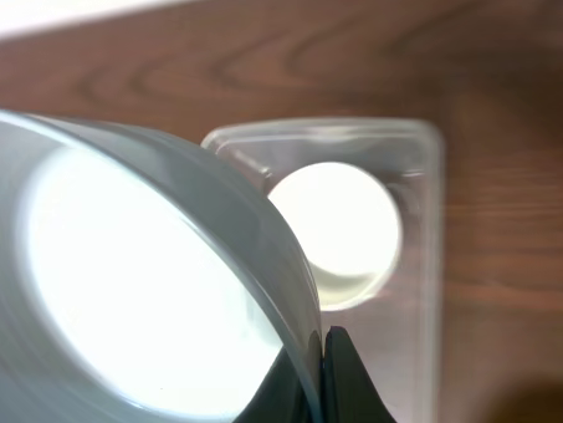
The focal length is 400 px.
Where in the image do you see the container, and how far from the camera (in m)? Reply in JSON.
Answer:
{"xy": [420, 276], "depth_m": 0.332}

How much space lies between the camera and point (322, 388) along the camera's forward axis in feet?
0.23

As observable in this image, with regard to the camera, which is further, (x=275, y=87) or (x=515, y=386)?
(x=275, y=87)

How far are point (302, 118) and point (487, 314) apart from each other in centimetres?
24.3

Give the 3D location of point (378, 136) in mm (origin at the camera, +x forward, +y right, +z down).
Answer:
(365, 90, -69)

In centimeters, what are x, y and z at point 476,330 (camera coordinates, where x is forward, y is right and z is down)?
(31.0, 15.6, 9.5)

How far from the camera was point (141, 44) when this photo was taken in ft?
1.64

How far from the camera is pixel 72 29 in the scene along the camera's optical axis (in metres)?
0.55

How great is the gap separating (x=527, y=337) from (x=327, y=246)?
6.68 inches

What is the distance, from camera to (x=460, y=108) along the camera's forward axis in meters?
0.34

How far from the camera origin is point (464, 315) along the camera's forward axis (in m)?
0.32

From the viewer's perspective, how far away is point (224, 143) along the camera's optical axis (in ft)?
1.41

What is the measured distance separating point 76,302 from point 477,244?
0.29 meters

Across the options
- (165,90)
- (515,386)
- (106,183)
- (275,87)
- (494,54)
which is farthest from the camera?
(165,90)

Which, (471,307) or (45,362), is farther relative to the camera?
(471,307)

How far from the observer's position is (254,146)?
41.6cm

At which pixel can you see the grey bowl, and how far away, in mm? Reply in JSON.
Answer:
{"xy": [107, 276], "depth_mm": 145}

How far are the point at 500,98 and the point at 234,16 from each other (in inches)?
11.53

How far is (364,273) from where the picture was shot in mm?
305
